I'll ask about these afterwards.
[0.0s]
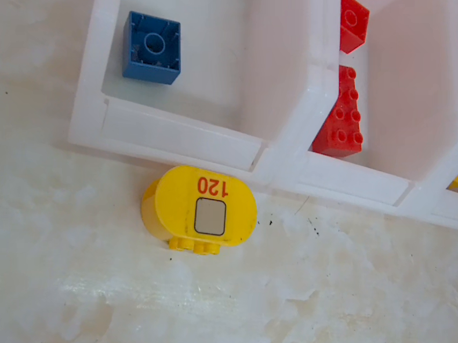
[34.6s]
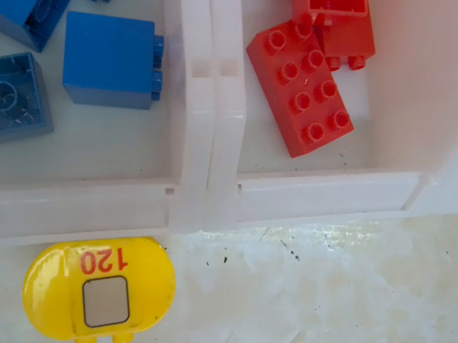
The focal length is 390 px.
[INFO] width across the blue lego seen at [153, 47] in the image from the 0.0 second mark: 0.034 m.
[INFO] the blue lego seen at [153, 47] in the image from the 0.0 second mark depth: 0.245 m.
